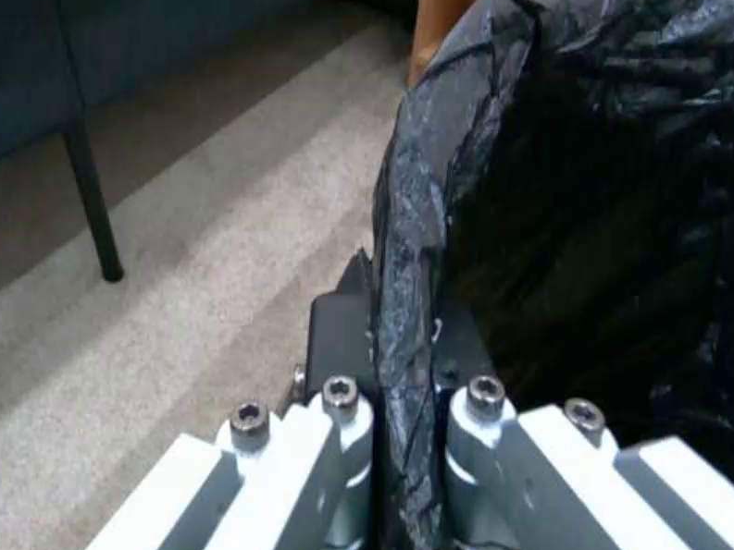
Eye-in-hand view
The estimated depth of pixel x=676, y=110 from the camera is 16 cm.
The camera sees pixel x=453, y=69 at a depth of 13 cm.
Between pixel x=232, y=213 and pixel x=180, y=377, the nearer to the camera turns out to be pixel x=180, y=377.
